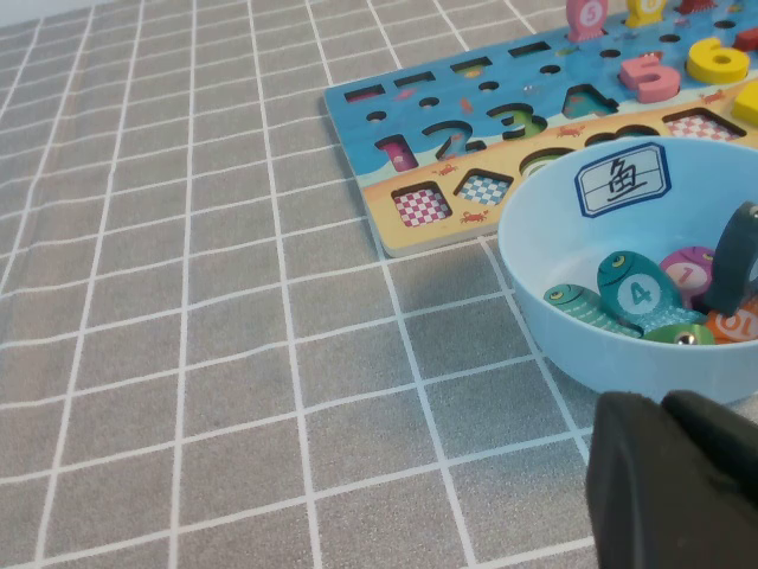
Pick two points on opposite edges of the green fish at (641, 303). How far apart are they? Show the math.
Physical span ≈ 2.2 cm
Edge pixels: (624, 321), (668, 276)
Apparent span = √((668 - 624)² + (321 - 276)²) = 63 px
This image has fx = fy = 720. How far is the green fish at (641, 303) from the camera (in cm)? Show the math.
Distance = focal length × physical span / apparent span = 720 × 2.2 / 63 = 25.1 cm
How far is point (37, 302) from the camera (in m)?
0.361
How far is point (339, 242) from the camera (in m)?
0.357
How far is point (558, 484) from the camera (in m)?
0.241
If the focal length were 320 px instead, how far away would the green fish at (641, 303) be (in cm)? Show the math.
Distance = focal length × physical span / apparent span = 320 × 2.2 / 63 = 11.2 cm
